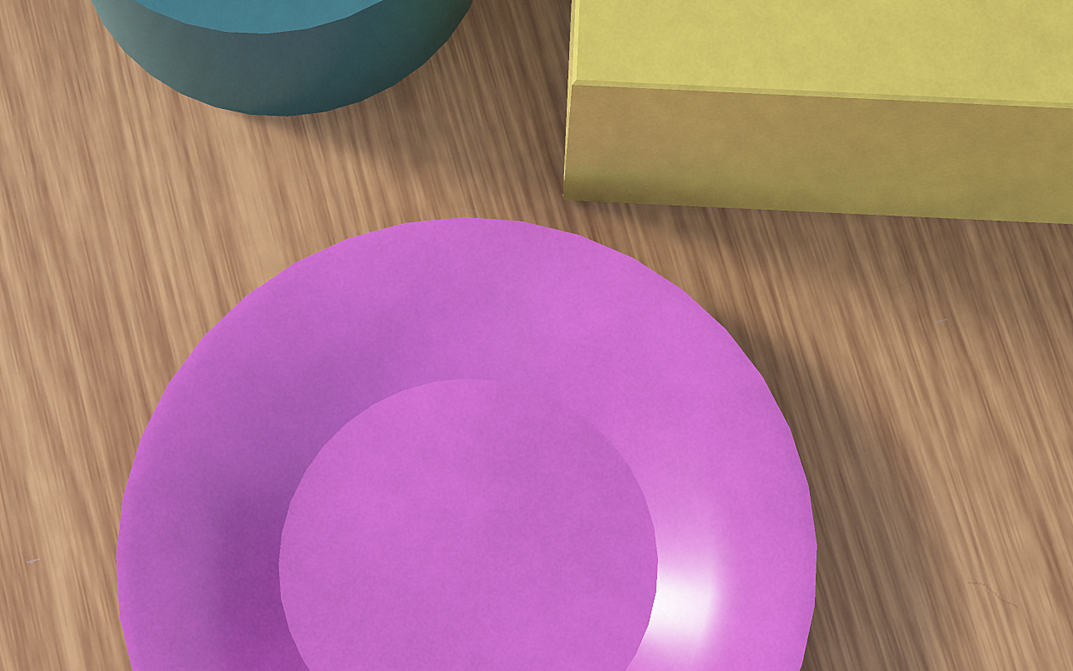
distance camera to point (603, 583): 47.7 centimeters
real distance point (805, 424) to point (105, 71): 17.8 centimeters
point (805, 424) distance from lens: 49.1 centimeters
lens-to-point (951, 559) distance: 48.3 centimeters
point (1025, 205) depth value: 49.2 centimeters
